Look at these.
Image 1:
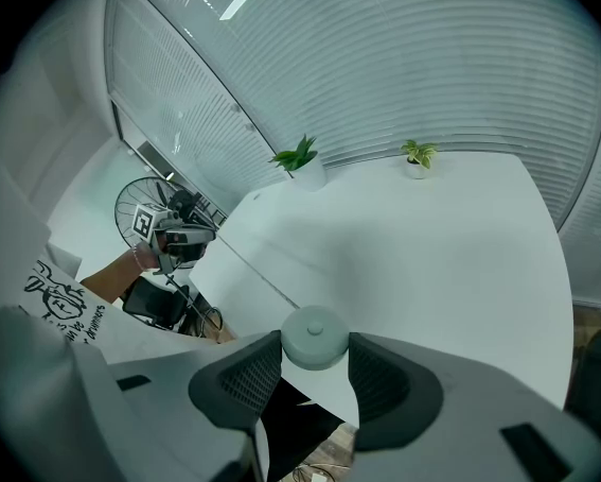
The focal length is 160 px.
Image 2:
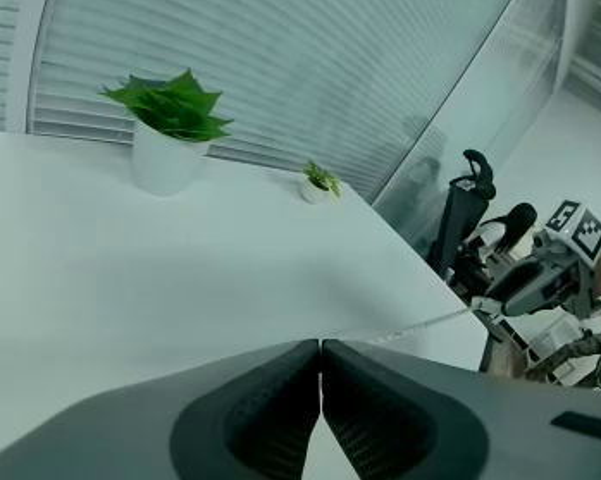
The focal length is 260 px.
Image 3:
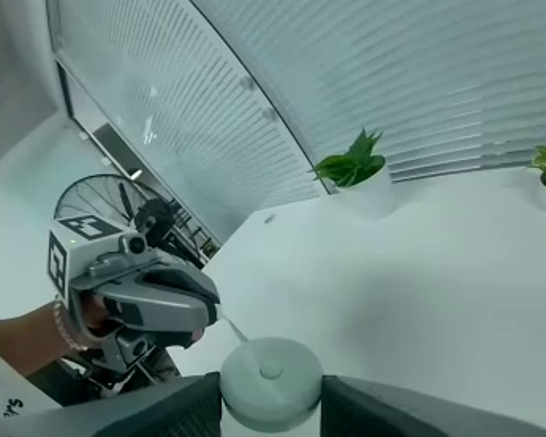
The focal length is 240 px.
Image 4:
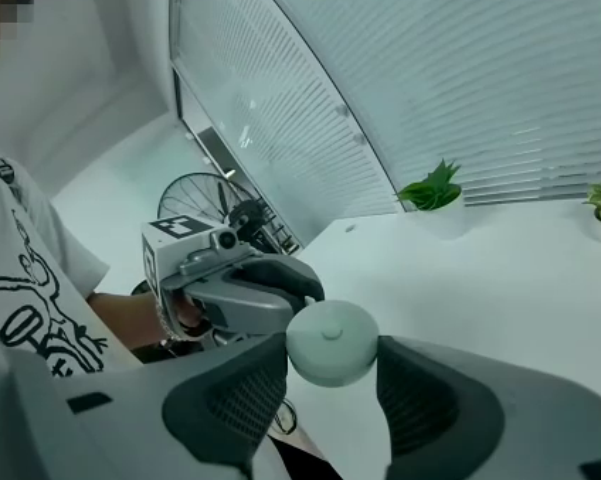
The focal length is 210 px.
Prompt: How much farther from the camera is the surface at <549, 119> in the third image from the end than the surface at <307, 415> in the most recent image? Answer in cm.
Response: 150.9

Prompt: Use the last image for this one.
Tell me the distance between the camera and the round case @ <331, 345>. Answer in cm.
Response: 10.7

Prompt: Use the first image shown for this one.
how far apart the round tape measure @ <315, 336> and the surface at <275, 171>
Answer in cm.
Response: 78.2

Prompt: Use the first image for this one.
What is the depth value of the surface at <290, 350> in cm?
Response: 9.7

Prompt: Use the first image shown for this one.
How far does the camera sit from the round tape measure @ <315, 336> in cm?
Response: 10.1

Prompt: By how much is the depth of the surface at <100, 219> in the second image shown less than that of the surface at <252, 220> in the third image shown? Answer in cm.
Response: 67.7

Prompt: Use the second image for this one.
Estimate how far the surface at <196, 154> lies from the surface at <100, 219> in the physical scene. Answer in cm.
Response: 14.6

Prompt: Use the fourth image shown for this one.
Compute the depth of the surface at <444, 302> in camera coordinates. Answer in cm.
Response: 32.5

